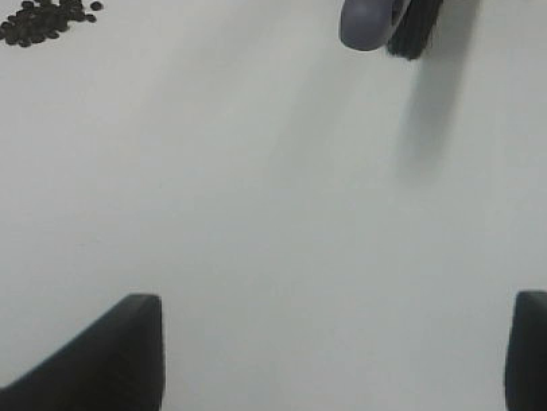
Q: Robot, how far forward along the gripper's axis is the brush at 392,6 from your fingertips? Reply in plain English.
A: I'd say 9.5 in.
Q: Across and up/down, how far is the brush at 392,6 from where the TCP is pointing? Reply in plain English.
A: 1.3 in right and 1.0 in up should do it.
